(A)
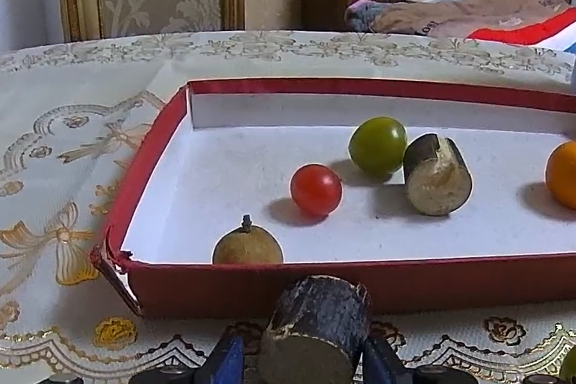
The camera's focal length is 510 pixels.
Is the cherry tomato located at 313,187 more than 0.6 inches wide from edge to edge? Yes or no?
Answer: yes
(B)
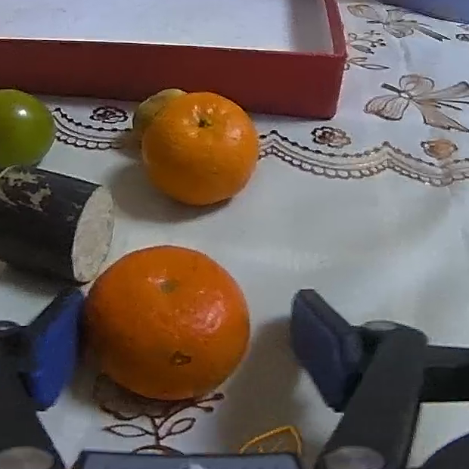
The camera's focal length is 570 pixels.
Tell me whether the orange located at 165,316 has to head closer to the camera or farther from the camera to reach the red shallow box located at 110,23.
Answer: farther
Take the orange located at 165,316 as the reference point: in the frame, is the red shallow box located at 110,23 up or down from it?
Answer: up
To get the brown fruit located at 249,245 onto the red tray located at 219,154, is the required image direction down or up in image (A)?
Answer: up
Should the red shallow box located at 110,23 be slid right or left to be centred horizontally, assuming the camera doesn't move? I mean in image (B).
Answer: right
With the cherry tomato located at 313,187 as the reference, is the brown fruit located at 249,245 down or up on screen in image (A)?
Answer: down
